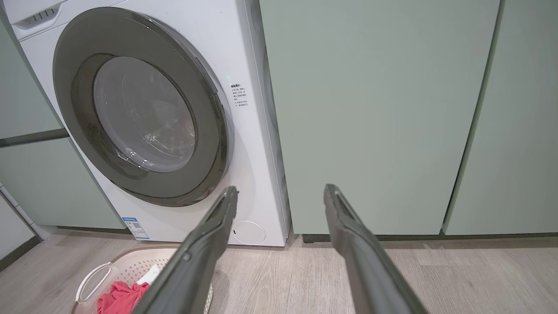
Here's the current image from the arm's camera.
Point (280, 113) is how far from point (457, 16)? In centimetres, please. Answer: 36.3 cm
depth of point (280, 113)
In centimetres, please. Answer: 47.5 cm
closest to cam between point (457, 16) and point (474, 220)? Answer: point (457, 16)
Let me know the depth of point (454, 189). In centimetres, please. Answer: 51.7 cm
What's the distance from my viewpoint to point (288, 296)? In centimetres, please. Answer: 56.7 cm
